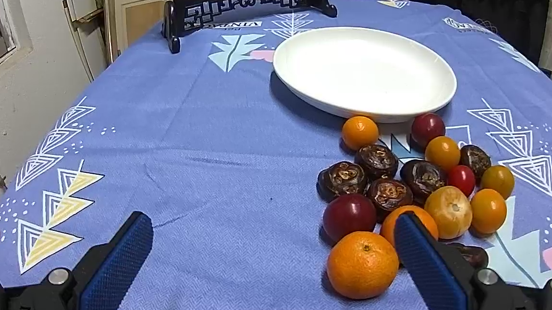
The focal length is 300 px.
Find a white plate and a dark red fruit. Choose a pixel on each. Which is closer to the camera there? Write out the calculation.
White plate: at (344, 71), depth ~ 42.3 cm
Dark red fruit: at (349, 214), depth ~ 19.9 cm
Compare the depths: 19.9 < 42.3
Closer to the camera: dark red fruit
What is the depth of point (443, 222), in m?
0.192
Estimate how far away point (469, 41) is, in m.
0.524
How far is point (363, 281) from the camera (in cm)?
15.5
